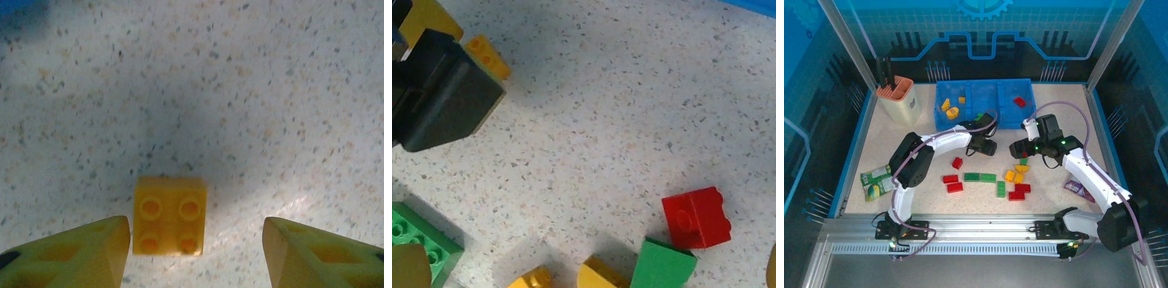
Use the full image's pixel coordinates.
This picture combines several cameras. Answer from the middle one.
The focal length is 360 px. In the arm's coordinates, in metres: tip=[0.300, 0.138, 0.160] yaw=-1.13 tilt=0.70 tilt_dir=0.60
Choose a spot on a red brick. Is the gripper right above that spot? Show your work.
Red brick: at (696, 217)
Going straight down, the gripper lands at: (627, 232)
Error right in the image ≈ 0.040 m
Error up in the image ≈ 0.009 m
Image right, in the arm's axes = (cos(yaw), sin(yaw)) = (cos(-1.13), sin(-1.13)) = (0.427, -0.904)
Image up, in the arm's axes = (-sin(yaw), cos(yaw)) = (0.904, 0.427)
Move = error right × image right + error up × image up = 0.040 × (0.427, -0.904) + 0.009 × (0.904, 0.427) = (0.025, -0.032) m
Target = tip + move = (0.300, 0.138) + (0.025, -0.032) = (0.325, 0.106) m
Length of the move = √(0.025² + (-0.032)²) = 0.041 m
Lined up (within 0.02 m)? 0.041 ≥ 0.02, so no
